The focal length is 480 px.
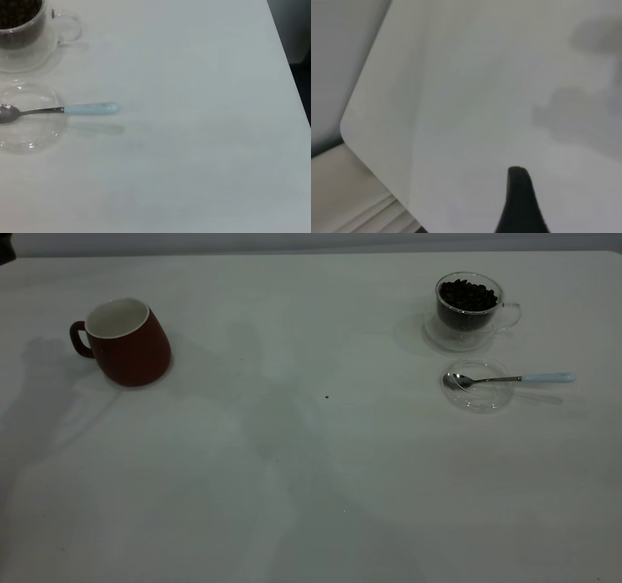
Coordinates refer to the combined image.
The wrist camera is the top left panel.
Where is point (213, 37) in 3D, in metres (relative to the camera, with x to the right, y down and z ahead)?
(0.075, -0.102, 0.624)

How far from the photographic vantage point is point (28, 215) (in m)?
0.480

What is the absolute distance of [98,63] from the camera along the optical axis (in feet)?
1.933

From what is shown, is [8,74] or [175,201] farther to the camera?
[8,74]

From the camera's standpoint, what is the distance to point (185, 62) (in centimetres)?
59.9

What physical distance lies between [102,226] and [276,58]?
0.306 metres

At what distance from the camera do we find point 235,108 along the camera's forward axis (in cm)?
56.4

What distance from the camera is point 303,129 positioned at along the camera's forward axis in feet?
1.815

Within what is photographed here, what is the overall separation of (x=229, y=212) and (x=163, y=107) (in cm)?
14.6

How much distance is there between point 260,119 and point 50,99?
242 millimetres

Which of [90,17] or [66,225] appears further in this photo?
[90,17]

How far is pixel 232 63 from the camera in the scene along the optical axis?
1.972ft

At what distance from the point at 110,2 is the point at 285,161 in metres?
0.307

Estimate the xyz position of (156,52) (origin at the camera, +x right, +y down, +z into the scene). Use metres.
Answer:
(0.001, -0.079, 0.604)

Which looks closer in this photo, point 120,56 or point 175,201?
point 175,201

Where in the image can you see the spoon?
(56, 109)

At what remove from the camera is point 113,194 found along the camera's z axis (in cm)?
49.6

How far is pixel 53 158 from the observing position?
51.6cm
